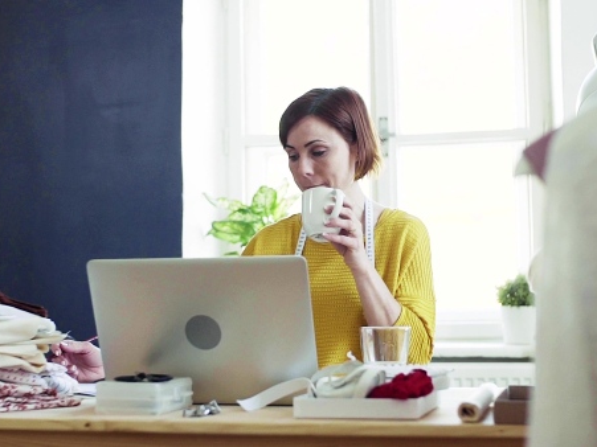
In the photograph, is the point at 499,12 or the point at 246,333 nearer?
the point at 246,333

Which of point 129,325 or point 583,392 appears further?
point 129,325

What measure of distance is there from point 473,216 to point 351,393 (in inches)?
96.1

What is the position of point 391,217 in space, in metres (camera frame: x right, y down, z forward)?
(0.24, -0.02, 2.29)

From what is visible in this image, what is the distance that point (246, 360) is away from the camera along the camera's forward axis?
1448 mm

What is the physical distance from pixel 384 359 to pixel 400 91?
7.70 feet

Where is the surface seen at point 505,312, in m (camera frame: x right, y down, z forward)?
(0.76, 0.33, 3.31)

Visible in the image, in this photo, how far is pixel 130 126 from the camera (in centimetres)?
332

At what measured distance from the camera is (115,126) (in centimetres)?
333

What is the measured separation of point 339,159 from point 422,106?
1.46m

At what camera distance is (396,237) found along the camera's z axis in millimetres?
2231

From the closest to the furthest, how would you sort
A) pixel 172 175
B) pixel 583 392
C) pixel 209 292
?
pixel 583 392, pixel 209 292, pixel 172 175

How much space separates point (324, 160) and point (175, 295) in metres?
0.92

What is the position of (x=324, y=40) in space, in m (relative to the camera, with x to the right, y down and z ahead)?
(0.11, -0.77, 3.75)

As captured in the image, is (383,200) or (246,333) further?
(383,200)

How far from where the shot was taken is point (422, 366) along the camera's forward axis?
152 centimetres

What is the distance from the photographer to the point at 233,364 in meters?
1.46

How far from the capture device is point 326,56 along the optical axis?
374cm

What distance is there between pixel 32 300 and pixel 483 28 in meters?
2.08

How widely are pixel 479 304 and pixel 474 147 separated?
25.0 inches

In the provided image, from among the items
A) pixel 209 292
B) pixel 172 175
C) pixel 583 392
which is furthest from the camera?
pixel 172 175

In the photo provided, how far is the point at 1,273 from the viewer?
10.9ft

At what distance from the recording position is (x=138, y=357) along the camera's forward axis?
1501 mm
